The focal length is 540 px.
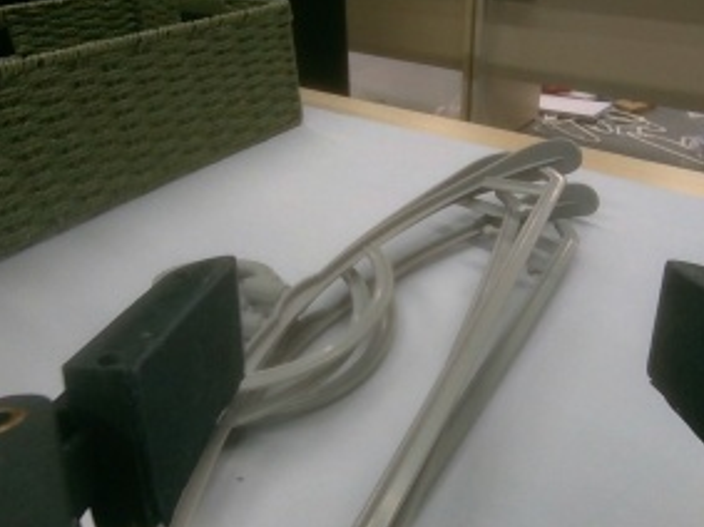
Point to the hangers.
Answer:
(493,287)

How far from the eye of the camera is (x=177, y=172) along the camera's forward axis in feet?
1.55

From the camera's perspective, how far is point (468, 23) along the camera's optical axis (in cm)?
156.7

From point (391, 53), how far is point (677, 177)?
1468 millimetres

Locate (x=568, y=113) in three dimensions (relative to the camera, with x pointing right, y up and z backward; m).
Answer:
(0.920, 0.639, -2.206)

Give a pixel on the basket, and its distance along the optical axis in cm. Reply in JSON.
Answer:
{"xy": [58, 110], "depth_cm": 38.3}

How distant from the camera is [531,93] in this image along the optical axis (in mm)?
2137

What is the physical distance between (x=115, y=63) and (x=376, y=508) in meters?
0.36

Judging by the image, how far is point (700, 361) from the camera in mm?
85

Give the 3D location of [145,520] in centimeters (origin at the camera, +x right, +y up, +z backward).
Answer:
(-2.6, -3.3, -7.3)

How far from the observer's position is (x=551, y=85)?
5.086 ft

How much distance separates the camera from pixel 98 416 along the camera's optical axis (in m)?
0.07

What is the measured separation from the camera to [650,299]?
11.73 inches

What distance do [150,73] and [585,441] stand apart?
1.291ft

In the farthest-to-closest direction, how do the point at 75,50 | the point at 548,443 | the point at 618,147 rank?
the point at 618,147 → the point at 75,50 → the point at 548,443

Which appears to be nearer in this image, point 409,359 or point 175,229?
point 409,359

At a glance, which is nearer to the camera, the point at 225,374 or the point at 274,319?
the point at 225,374

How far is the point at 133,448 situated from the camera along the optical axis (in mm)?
69

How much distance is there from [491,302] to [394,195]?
0.511ft
